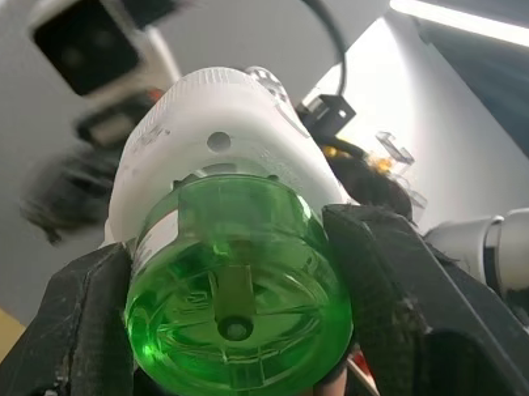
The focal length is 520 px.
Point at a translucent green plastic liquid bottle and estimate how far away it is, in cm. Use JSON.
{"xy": [237, 305], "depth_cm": 9.4}
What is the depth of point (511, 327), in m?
0.065
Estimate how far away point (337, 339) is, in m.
0.098
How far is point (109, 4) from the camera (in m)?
0.223
